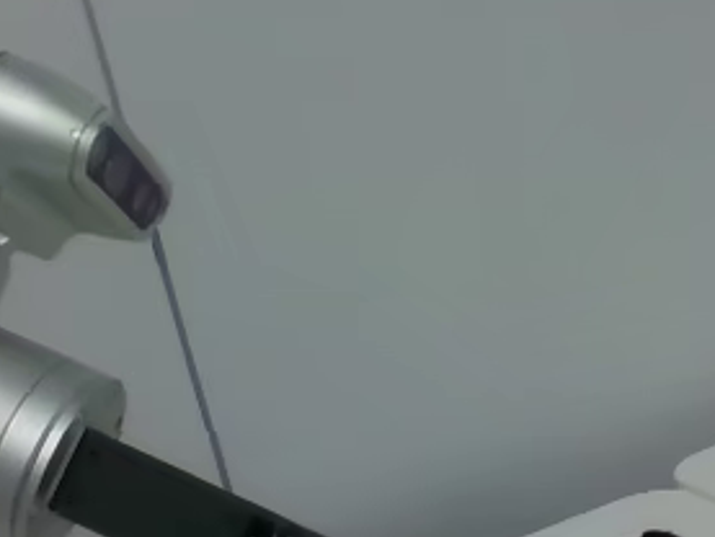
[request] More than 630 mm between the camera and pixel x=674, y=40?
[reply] Yes
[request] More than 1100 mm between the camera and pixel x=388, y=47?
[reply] No
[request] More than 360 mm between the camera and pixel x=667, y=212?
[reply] Yes
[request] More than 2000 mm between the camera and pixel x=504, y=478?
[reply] No
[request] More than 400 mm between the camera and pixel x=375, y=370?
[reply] Yes
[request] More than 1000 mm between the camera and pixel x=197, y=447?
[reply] No
